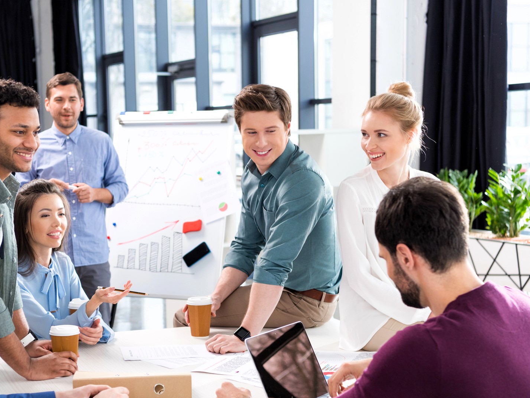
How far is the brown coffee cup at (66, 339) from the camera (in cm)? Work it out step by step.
Endpoints: (49, 333), (79, 333)
Real size ≈ 8.4 cm
Apparent size = 79 − 49 = 30 px
Focal length ≈ 660 px
Depth = focal length × real size / apparent size = 660 × 8.4 / 30 = 184.8 cm
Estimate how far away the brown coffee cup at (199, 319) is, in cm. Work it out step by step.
Endpoints: (199, 296), (198, 336)
Real size ≈ 12.7 cm
Apparent size = √((199 − 198)² + (336 − 296)²) = 40 px
Depth = focal length × real size / apparent size = 660 × 12.7 / 40 = 209.6 cm
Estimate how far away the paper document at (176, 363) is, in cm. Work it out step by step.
Endpoints: (148, 362), (207, 359)
Real size ≈ 16.5 cm
Apparent size = √((207 − 148)² + (362 − 359)²) = 59 px
Depth = focal length × real size / apparent size = 660 × 16.5 / 59 = 184.6 cm
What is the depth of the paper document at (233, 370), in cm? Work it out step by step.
Endpoints: (193, 370), (262, 386)
Real size ≈ 19.0 cm
Apparent size = √((262 − 193)² + (386 − 370)²) = 71 px
Depth = focal length × real size / apparent size = 660 × 19.0 / 71 = 176.6 cm
